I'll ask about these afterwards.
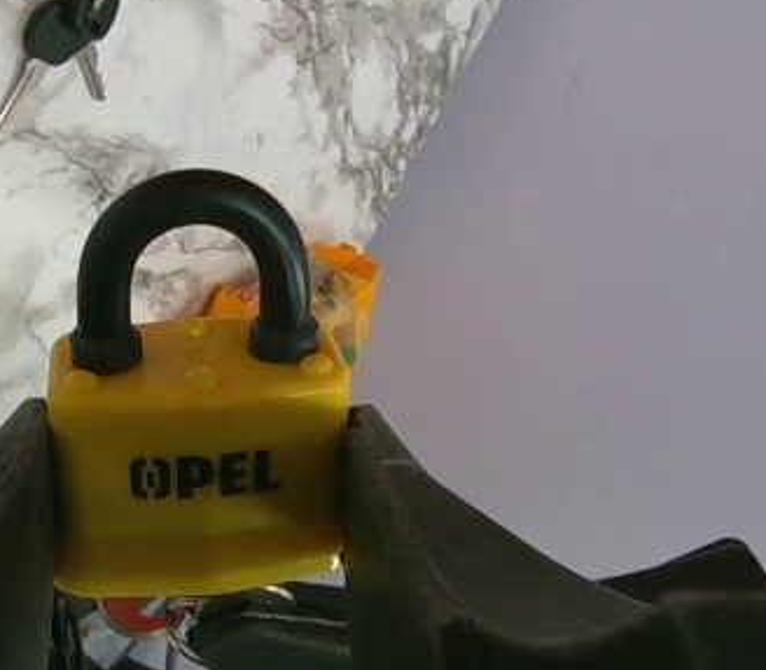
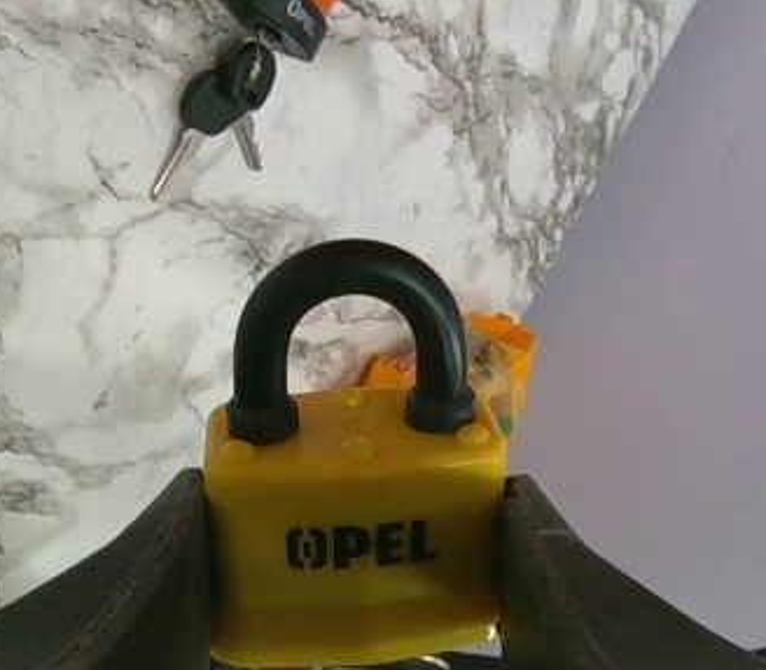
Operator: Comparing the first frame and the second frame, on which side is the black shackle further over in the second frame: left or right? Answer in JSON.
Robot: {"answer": "right"}
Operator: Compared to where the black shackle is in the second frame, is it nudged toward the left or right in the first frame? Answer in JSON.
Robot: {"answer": "left"}
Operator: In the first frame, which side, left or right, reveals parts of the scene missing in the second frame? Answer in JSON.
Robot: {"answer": "right"}
